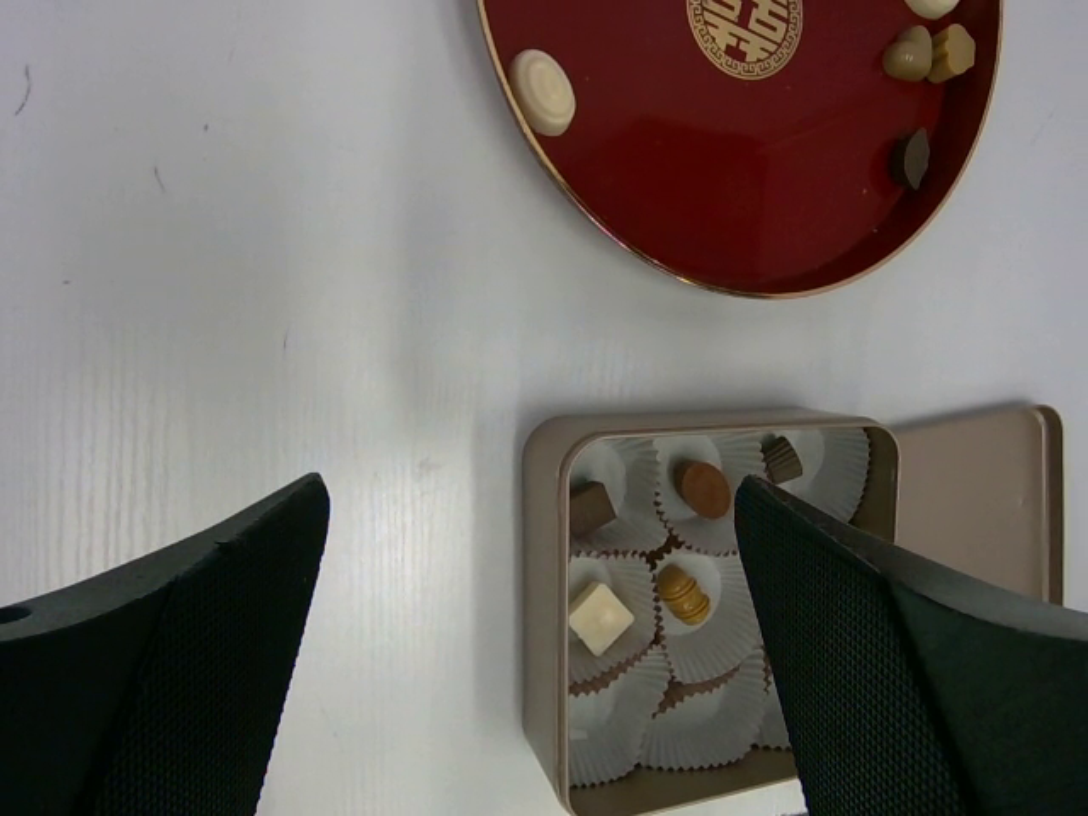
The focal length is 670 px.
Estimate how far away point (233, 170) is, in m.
0.28
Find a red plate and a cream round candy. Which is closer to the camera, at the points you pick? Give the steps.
Red plate: at (750, 186), depth ≈ 35.3 cm
Cream round candy: at (541, 85), depth ≈ 30.1 cm
Comparison: 30.1 < 35.3
Answer: cream round candy
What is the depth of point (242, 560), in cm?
10.6
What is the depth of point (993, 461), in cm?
43.2
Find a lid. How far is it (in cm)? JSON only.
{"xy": [980, 475], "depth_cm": 42.9}
